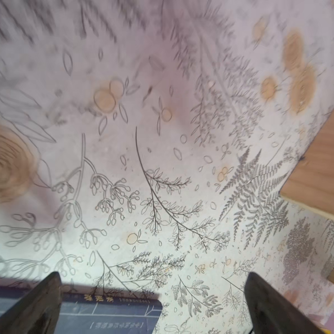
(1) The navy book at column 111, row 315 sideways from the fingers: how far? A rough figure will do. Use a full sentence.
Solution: The left-right offset of the navy book at column 111, row 315 with respect to the end effector is 3 centimeters to the left.
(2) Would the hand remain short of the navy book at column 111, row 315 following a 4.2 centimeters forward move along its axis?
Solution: no
